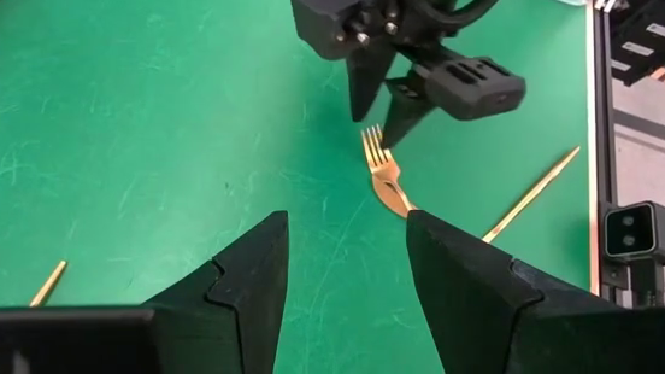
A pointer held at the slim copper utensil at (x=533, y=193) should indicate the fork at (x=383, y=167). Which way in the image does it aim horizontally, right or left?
Left.
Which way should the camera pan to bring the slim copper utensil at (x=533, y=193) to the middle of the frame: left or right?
Right.
